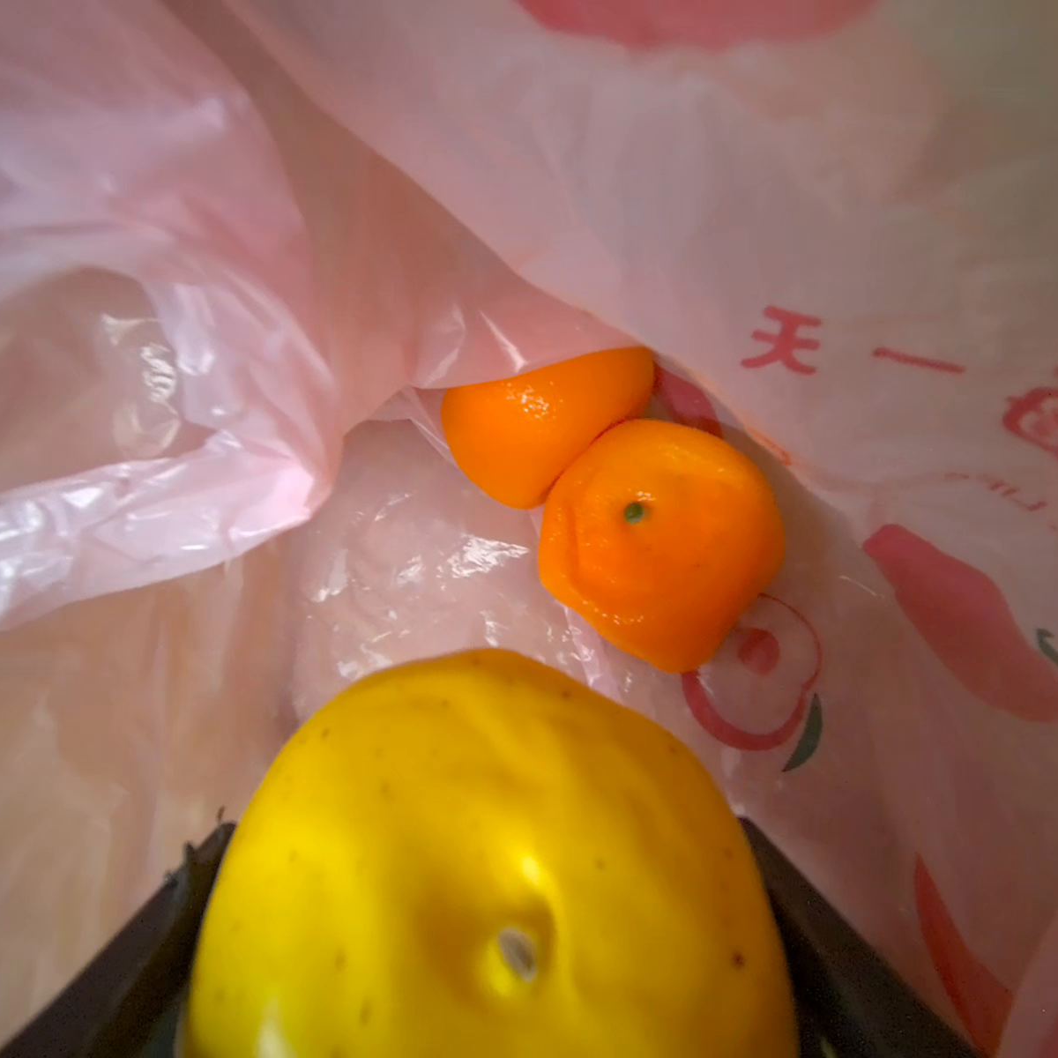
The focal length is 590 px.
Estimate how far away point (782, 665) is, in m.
0.198
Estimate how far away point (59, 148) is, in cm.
7.6
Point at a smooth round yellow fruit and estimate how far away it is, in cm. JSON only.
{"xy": [488, 887], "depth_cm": 7.0}
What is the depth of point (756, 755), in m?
0.192
